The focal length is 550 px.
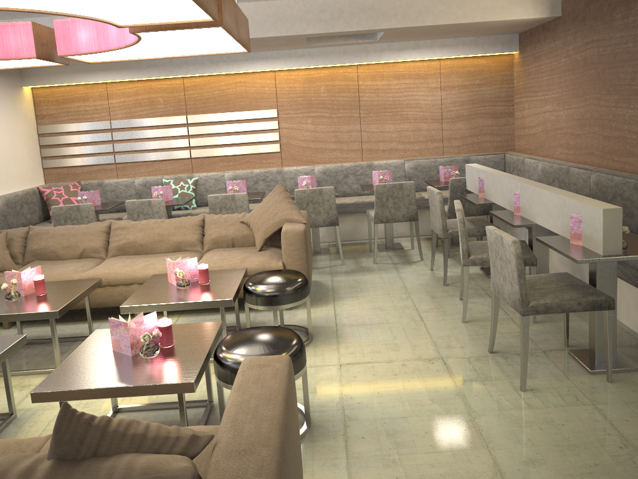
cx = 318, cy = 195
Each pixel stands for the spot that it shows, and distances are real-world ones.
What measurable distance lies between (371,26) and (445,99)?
1.75 metres

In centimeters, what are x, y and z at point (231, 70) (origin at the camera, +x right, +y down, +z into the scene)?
(-99, -143, 624)

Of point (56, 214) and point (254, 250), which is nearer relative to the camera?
point (254, 250)

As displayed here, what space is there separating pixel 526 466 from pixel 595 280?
1.13 metres

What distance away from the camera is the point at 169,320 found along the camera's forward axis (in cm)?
254

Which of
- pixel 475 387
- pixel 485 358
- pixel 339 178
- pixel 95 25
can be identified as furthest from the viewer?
pixel 339 178

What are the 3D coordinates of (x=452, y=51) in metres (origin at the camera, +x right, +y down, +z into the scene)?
(1.51, -1.63, 6.22)

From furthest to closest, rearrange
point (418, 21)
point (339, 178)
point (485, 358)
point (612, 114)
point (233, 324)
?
point (339, 178) > point (418, 21) > point (612, 114) > point (233, 324) > point (485, 358)

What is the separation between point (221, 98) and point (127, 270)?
296 cm

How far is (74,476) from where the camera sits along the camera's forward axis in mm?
1261

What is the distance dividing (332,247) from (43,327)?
115 inches

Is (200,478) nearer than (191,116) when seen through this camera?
Yes

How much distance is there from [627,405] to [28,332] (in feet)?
12.7

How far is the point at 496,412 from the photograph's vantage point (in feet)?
8.42

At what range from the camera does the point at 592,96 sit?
465 centimetres

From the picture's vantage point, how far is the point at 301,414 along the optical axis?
2666 millimetres

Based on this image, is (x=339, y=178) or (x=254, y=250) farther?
(x=339, y=178)

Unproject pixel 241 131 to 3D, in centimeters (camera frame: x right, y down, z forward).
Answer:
(-92, -76, 653)

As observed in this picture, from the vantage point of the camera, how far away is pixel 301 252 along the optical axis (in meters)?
4.02

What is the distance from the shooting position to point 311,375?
307 cm

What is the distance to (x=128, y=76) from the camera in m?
6.25

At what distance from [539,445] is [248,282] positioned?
1856mm

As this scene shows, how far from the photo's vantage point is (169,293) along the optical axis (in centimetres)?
337
